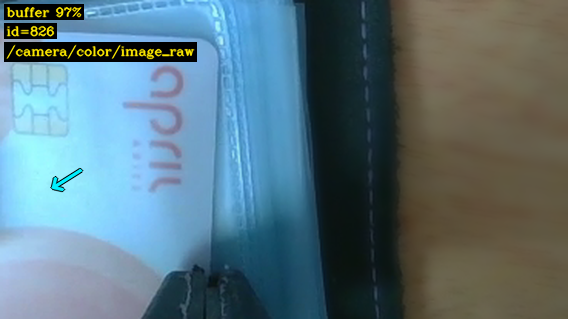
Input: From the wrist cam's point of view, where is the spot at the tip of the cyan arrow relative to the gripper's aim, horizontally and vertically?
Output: 24 millimeters left, then 18 millimeters up
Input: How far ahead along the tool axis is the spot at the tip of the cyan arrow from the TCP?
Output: 6 millimeters
